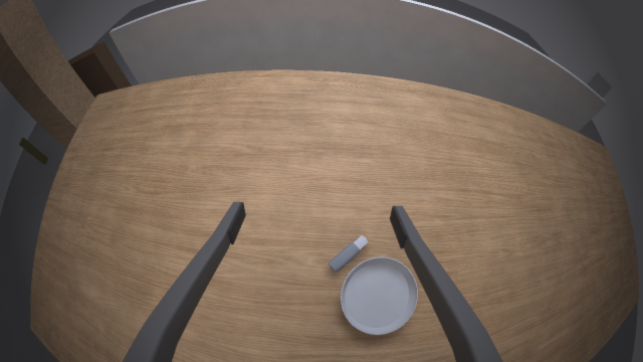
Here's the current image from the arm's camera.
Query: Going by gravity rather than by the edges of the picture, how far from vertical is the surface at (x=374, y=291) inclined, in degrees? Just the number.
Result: 90
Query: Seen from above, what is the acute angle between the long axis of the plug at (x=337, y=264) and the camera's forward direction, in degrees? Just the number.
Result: 46
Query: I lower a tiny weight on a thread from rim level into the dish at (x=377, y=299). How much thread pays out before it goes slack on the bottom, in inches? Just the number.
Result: 0.5
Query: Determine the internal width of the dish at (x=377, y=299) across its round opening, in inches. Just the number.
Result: 3.6
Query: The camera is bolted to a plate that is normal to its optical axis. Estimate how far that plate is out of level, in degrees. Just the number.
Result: 26
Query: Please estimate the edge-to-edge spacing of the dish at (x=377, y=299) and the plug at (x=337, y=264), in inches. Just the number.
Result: 0.4
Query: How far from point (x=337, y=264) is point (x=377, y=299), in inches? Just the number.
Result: 2.6
